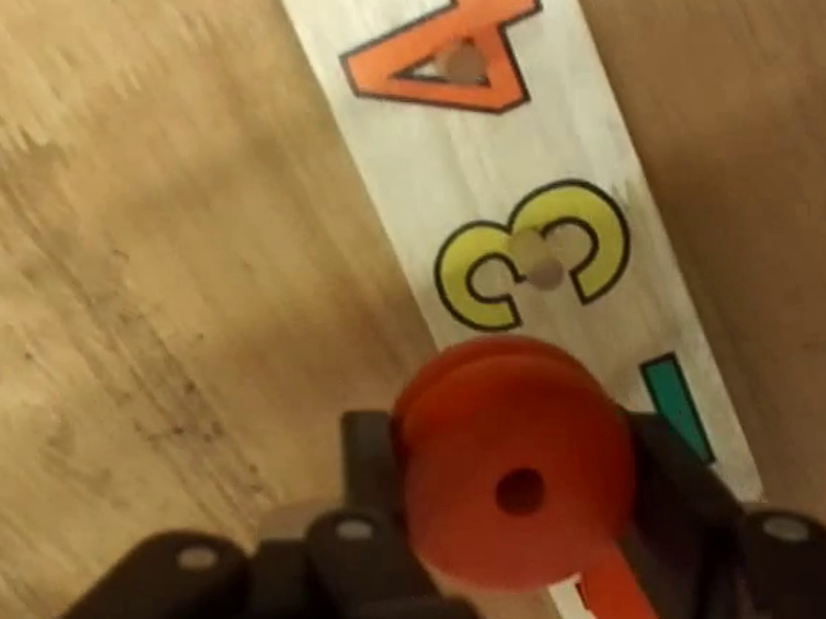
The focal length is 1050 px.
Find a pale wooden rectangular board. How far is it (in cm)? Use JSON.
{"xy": [507, 141], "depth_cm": 22.6}
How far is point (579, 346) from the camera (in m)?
0.238
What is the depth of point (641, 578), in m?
0.156
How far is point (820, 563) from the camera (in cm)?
11.8
